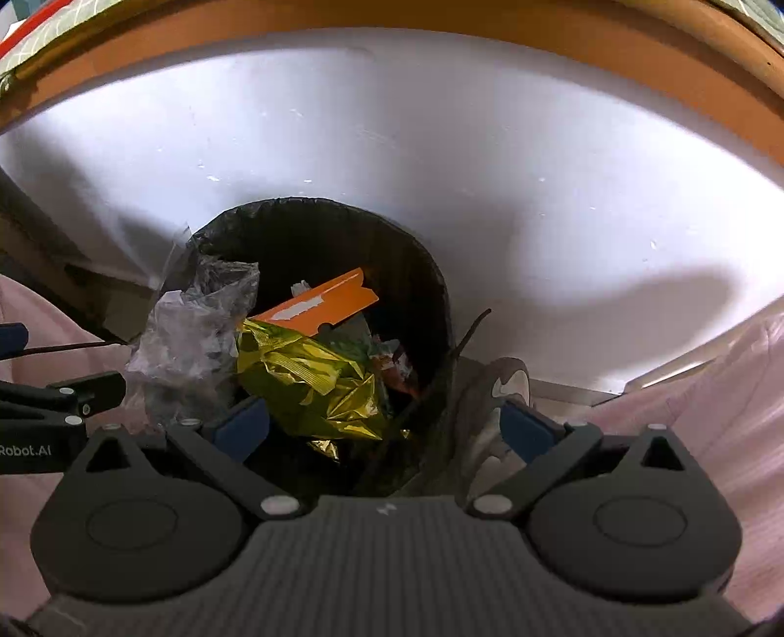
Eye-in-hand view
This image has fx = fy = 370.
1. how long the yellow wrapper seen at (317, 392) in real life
roughly 5.4 inches
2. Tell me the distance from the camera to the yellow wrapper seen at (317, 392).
roughly 10.6 inches
